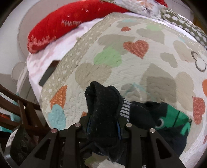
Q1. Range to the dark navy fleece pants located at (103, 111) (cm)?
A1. The depth is 9.0 centimetres.

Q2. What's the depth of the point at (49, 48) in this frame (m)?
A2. The camera is 0.471 metres from the point at (49, 48).

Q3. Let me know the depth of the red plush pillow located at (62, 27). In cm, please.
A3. 38.2 centimetres from the camera.

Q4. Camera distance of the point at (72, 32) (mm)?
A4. Roughly 437 millimetres from the viewpoint.

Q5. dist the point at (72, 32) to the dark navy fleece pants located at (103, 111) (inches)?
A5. It comes to 23.4 inches.

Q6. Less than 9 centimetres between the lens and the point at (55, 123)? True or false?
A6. False

